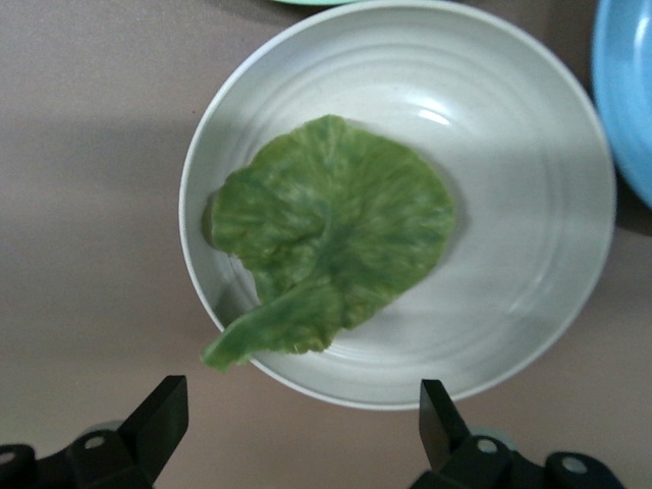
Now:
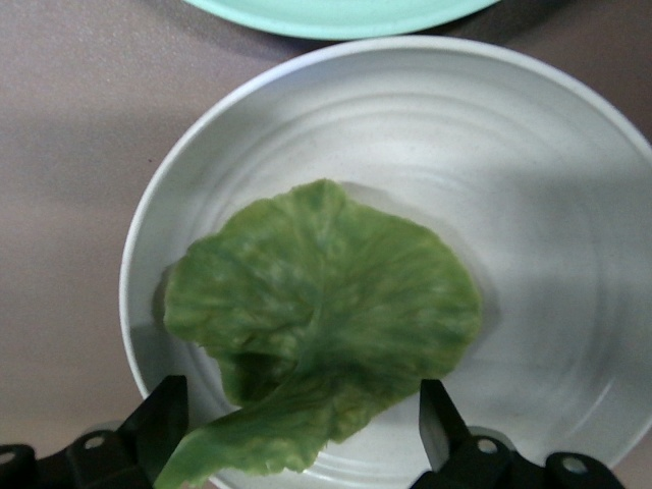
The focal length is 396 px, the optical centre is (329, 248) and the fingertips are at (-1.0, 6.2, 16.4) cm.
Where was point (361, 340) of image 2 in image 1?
[363, 245]
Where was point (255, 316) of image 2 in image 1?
[280, 229]
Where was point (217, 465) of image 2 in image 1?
[257, 345]
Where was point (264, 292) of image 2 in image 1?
[286, 211]
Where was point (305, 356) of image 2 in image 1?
[320, 259]
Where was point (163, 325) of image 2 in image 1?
[211, 238]
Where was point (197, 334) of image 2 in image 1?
[236, 246]
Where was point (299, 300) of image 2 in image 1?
[313, 215]
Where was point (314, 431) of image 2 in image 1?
[330, 318]
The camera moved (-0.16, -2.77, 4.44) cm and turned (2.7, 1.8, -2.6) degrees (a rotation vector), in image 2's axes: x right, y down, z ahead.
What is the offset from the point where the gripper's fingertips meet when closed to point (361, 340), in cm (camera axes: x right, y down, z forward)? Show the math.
Match in image 1: (363, 245)
Lens distortion: small
Without the rotation = (363, 245) rotated by (-2.7, -1.8, 2.6) degrees = (350, 265)
Shift in y = 265 - 340 = -75 px
Pixels from centre = 265 - 248 = 17 px
Depth = (focal length * move down - pixels from centre * move ahead) / shift = (396 * (-2.77) - 17 * 4.44) / (-75) = (-1096.92 - 75.48) / (-75) = -1172.4 / (-75) = 15.6 cm
Right of the camera = (x - centre x) * depth / focal length = (361 - 329) * 15.6 / 396 = 1.3 cm
Down from the camera = (y - centre y) * depth / focal length = (340 - 248) * 15.6 / 396 = 3.6 cm
Offset = (right, down, depth) - fingertips = (1.3, 3.6, 15.6) - (-1.0, 6.2, 16.4) = (2.3, -2.6, -0.8) cm
Between the fingers? no
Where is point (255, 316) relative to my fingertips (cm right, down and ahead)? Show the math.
Match in image 1: (280, 229)
Lens distortion: small
Without the rotation = (280, 229) rotated by (-2.7, -1.8, 2.6) degrees = (268, 245)
Shift in y = 245 - 316 = -71 px
Pixels from centre = 245 - 248 = -3 px
Depth = (focal length * move down - pixels from centre * move ahead) / shift = (396 * (-2.77) - (-3) * 4.44) / (-71) = (-1096.92 - (-13.32)) / (-71) = -1083.6 / (-71) = 15.3 cm
Right of the camera = (x - centre x) * depth / focal length = (255 - 329) * 15.3 / 396 = -2.9 cm
Down from the camera = (y - centre y) * depth / focal length = (316 - 248) * 15.3 / 396 = 2.6 cm
Offset = (right, down, depth) - fingertips = (-2.9, 2.6, 15.3) - (-1.0, 6.2, 16.4) = (-1.9, -3.6, -1.1) cm
Between the fingers? no
